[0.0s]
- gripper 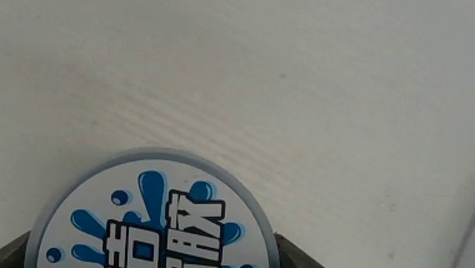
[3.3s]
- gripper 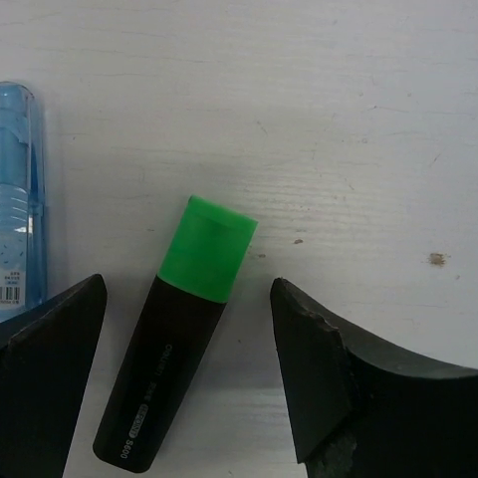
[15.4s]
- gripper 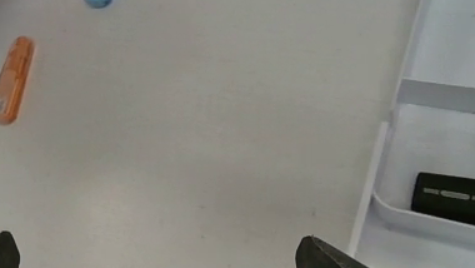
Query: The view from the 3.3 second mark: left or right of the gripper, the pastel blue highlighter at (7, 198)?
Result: Left
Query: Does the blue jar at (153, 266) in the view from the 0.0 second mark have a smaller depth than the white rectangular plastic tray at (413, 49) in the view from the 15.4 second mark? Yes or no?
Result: Yes
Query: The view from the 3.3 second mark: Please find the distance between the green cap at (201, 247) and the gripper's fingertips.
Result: 2 centimetres
